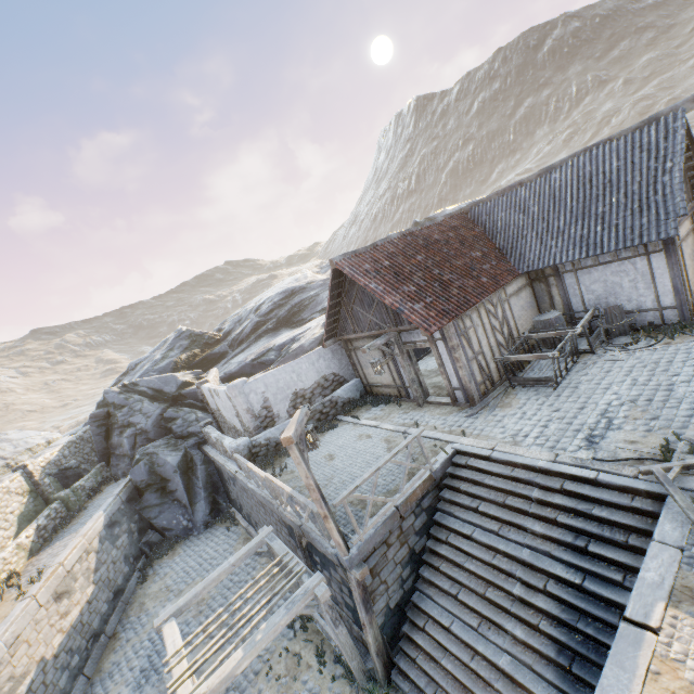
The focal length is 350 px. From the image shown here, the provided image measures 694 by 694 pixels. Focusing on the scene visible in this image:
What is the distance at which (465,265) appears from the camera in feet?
41.1

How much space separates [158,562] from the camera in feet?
52.9

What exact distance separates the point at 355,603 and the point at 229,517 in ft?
36.9

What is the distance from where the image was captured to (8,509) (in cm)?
1495

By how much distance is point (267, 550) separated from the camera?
9.58 metres

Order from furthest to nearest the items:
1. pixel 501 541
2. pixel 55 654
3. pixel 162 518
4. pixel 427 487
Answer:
pixel 162 518 → pixel 55 654 → pixel 427 487 → pixel 501 541

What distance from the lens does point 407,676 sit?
766 centimetres

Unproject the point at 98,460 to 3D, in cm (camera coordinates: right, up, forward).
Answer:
(-1489, -678, 2077)

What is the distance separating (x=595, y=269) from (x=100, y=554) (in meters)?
21.6

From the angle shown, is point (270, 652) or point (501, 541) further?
point (270, 652)

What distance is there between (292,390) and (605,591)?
11233 millimetres

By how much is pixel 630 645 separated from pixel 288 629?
9075 millimetres

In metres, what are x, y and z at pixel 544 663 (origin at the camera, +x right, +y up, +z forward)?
(3.44, -5.49, 6.02)

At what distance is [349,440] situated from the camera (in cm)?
1237

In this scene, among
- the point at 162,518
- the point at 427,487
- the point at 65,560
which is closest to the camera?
the point at 427,487

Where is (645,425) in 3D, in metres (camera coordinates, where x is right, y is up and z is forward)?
(6.39, -1.68, 7.42)

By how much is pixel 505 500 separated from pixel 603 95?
91.2 metres

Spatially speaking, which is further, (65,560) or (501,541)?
(65,560)

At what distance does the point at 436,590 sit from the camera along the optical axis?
8047mm

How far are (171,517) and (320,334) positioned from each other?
11.9 m

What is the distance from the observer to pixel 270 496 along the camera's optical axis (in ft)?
34.7

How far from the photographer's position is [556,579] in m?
6.46

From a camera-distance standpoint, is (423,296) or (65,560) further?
(65,560)
